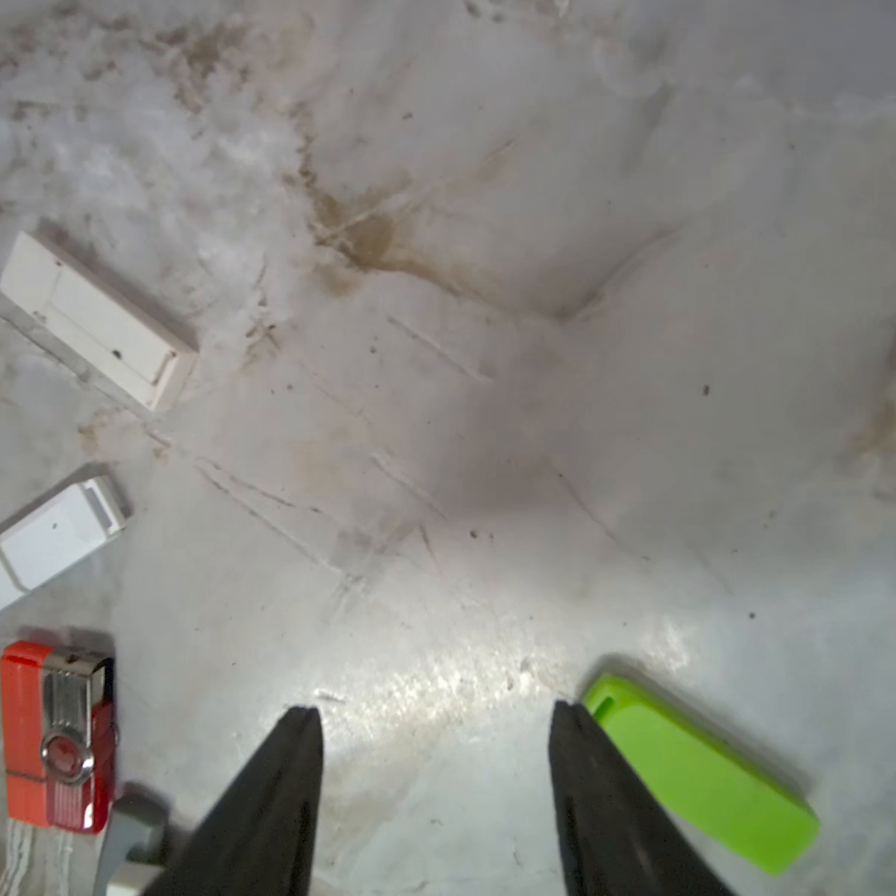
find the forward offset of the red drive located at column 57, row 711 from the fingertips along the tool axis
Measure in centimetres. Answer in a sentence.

The axial distance from the jaws to the red drive located at column 57, row 711 is 3.9 centimetres.

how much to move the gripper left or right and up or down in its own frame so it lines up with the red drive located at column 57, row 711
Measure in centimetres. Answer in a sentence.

The in-plane displacement from the gripper axis to the red drive located at column 57, row 711 amounts to 11.6 centimetres to the left and 4.7 centimetres down.

